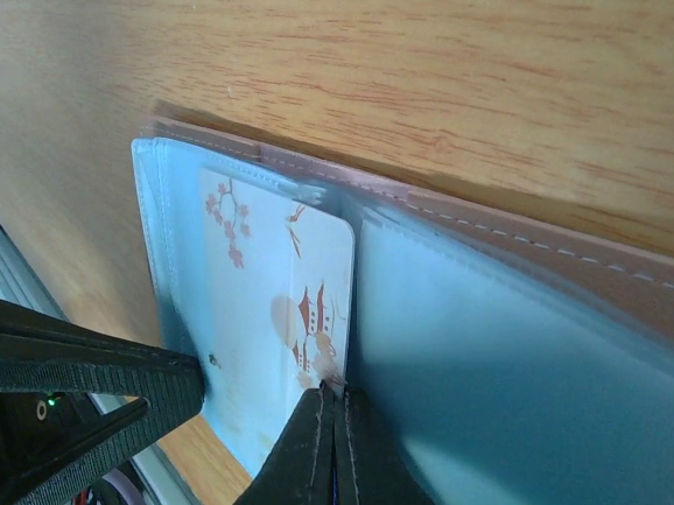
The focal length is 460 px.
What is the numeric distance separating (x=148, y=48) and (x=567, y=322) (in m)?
0.14

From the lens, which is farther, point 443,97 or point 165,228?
point 165,228

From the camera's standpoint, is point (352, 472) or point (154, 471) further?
point (154, 471)

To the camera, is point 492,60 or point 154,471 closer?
point 492,60

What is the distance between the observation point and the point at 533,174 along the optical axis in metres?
0.06

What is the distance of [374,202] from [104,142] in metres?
0.14

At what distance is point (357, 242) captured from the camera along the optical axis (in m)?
0.08

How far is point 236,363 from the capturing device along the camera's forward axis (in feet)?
0.41

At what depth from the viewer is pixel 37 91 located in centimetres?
23.3

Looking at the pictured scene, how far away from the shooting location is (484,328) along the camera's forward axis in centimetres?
7.0

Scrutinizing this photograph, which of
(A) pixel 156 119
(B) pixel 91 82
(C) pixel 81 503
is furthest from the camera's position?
(C) pixel 81 503

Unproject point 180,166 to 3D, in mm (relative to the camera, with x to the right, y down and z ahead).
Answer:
(-41, -23, 119)

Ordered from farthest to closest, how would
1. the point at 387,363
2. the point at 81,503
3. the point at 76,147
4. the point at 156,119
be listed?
the point at 81,503, the point at 76,147, the point at 156,119, the point at 387,363

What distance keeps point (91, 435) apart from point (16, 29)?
22.1 cm

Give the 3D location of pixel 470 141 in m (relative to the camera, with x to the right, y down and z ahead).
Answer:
(0.020, -0.017, 0.069)

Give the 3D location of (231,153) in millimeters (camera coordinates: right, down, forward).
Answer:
(-26, -25, 113)

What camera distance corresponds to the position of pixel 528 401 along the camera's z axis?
0.07m

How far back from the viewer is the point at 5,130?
0.31 m

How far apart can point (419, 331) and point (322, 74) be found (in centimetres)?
5.1

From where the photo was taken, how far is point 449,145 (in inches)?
2.82

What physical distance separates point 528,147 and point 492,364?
0.107 feet

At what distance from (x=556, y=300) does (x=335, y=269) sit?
0.128 feet

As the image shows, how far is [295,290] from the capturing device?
0.10 m
